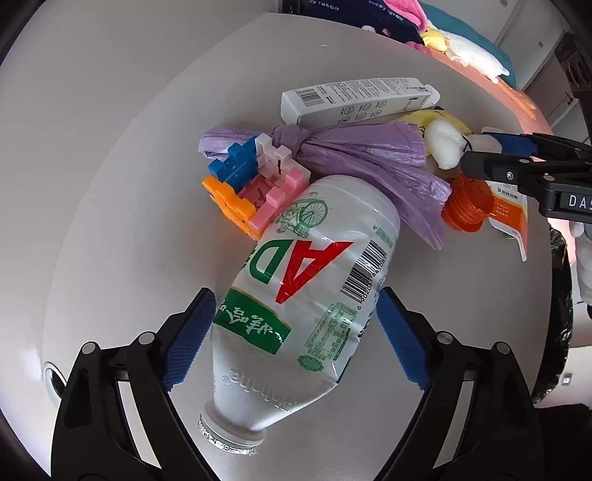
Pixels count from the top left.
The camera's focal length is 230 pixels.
### Could you estimate how far the knotted purple plastic bag seen at (352,155) is from the camera in m? Round it.
0.12 m

### Could you estimate how far the crushed plastic bottle seen at (307,296) is from the camera in m? Round it.
0.09 m

### Could you estimate how far the point at (422,174) is from the camera in m? Round it.
0.12 m

### Could you estimate how far the point at (123,237) is from the camera in m? Round it.
0.12 m

### Could you estimate how far the point at (121,192) is from the camera in m? Round it.
0.13 m

### Could you estimate how far the point at (356,56) is from the camera in m? Round it.
0.20 m

